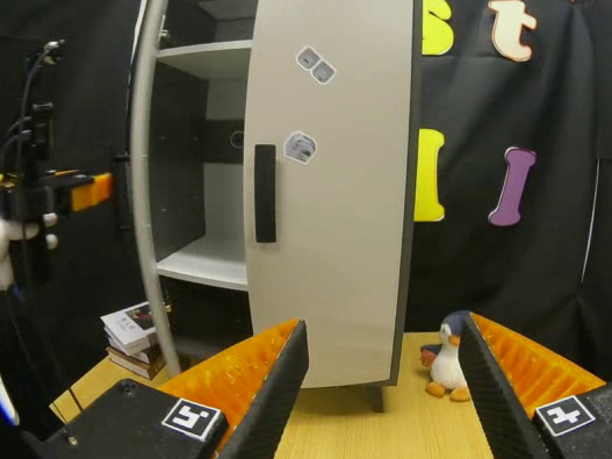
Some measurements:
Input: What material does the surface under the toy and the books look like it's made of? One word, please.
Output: Wood
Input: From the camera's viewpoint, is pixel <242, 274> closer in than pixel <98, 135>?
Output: yes
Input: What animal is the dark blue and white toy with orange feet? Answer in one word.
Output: Penguin
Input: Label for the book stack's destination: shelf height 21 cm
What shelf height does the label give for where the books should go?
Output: 21 cm
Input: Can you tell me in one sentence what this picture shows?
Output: A robot gripper with orange fingers faces a partly open cabinet on a wooden surface, with a penguin toy and a stack of books nearby and colourful letters on a black curtain behind.
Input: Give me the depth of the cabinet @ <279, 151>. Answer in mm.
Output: about 514 mm
